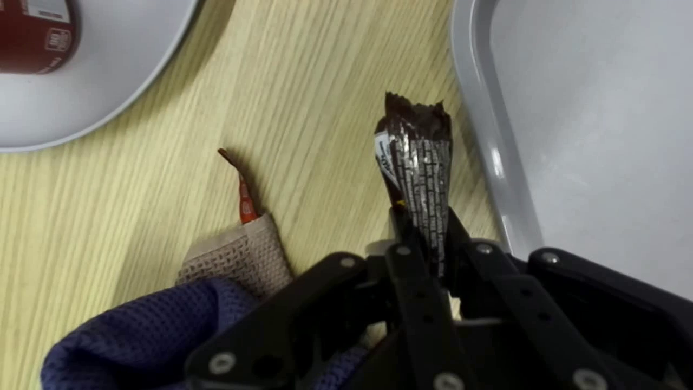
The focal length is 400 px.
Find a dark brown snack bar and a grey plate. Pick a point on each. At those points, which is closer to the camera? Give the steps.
Dark brown snack bar: pixel (412, 130), depth ≈ 13.8 cm
Grey plate: pixel (574, 68), depth ≈ 18.6 cm
Compare the depths: 13.8 < 18.6
Closer to the camera: dark brown snack bar
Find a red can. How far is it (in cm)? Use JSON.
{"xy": [39, 37], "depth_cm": 19.3}
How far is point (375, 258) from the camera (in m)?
0.13
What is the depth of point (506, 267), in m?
0.12
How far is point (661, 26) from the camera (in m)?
0.18
